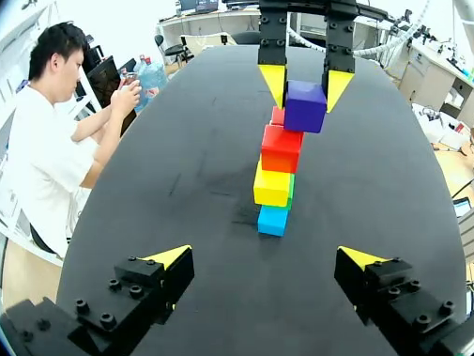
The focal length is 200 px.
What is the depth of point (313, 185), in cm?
27.3
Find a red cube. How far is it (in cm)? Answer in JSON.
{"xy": [278, 114], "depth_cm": 18.4}
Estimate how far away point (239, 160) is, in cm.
30.2
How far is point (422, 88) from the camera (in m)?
1.272
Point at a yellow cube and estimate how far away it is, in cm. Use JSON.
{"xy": [271, 184], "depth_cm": 17.0}
